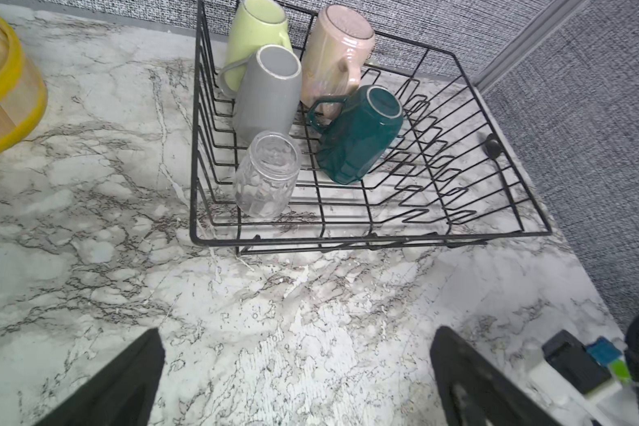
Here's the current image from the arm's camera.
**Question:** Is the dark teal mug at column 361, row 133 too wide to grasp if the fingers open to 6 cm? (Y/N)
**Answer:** Y

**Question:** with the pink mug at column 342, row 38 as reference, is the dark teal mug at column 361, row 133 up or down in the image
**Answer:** down

